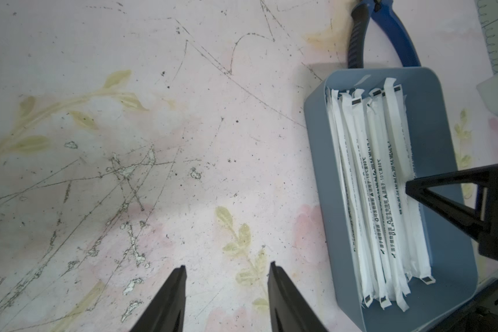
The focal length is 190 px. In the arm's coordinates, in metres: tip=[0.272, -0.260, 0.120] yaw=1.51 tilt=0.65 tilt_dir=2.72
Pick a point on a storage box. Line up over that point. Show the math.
Storage box: pixel (431, 300)
Going straight down, the gripper lands at: (201, 238)
Gap right in the picture ≈ 0.271 m
Gap up in the picture ≈ -0.078 m
Picture right, in the arm's axes = (cos(yaw), sin(yaw)) = (cos(1.51), sin(1.51)) = (0.061, 0.998)
Picture up, in the arm's axes = (-sin(yaw), cos(yaw)) = (-0.998, 0.061)
Move = gap right × picture right + gap up × picture up = 0.271 × (0.061, 0.998) + (-0.078) × (-0.998, 0.061) = (0.094, 0.266) m
New position = tip + move = (0.272, -0.260) + (0.094, 0.266) = (0.366, 0.006) m
Distance to move = √(0.094² + 0.266²) = 0.282 m
Lined up before the move (within 0.02 m)? 0.282 ≥ 0.02, so no
